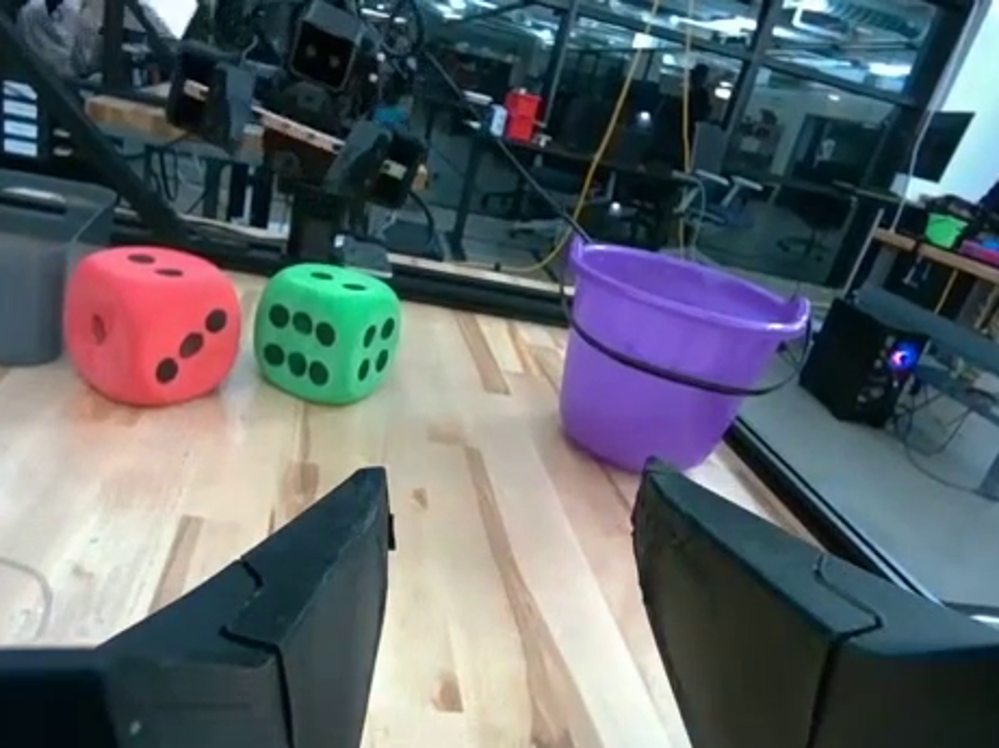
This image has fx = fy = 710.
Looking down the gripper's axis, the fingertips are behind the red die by 0.30 m.
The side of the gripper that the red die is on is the left.
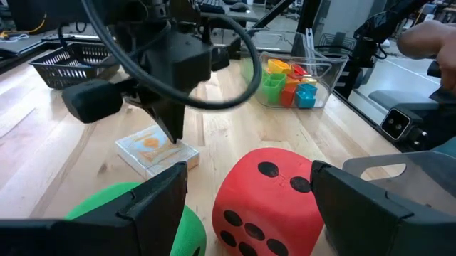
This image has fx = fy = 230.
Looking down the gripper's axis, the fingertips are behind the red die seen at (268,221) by 0.03 m.
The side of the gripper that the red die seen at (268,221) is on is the right.
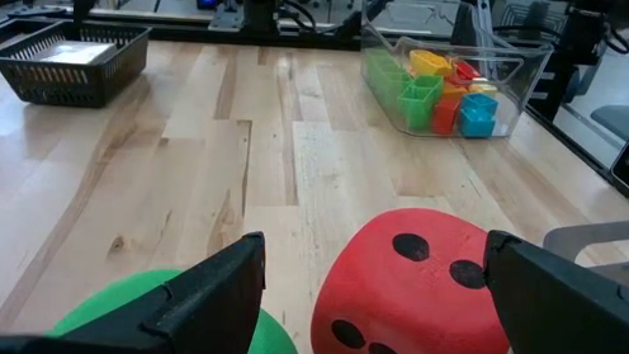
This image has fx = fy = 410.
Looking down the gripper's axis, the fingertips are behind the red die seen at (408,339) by 0.03 m.
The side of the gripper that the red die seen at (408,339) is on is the right.
